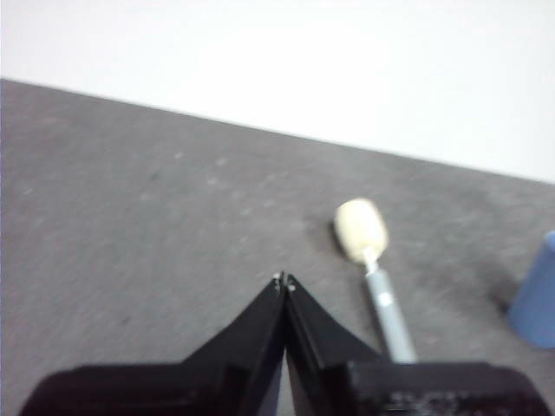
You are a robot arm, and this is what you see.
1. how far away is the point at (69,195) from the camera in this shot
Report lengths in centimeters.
Approximately 42.5 cm.
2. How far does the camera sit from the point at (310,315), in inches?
Approximately 4.0 in.
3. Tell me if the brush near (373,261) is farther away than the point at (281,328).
Yep.
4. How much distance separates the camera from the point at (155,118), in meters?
Approximately 0.687 m.
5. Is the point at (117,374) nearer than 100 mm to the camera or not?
Yep.
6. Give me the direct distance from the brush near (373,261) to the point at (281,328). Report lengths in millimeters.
Approximately 330 mm.
